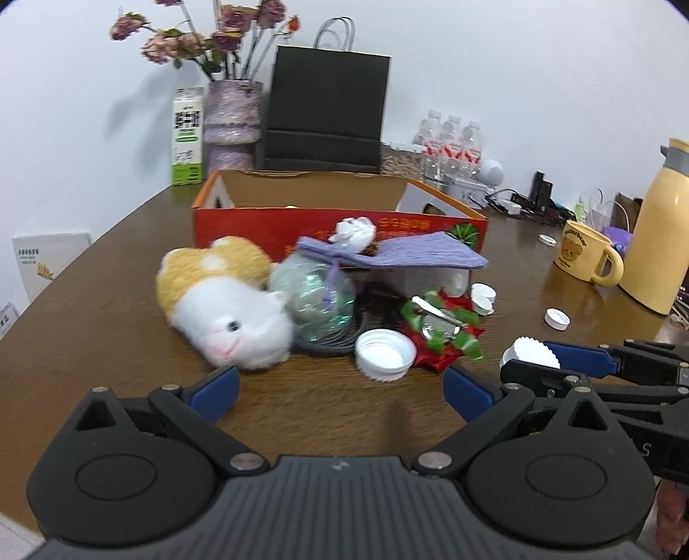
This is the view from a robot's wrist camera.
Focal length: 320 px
distance camera point (467,187)
About 28.3 in from the camera.
What's the distance from my viewpoint to point (460,158)?
Estimated at 29.9 in.
From where this photo was taken, how far away is point (460,362)?
It's roughly 9.2 in from the lens.
At what distance from the camera does point (442,167) appear?
28.6 in, roughly.
distance from camera to point (285,194)?
About 19.7 in.
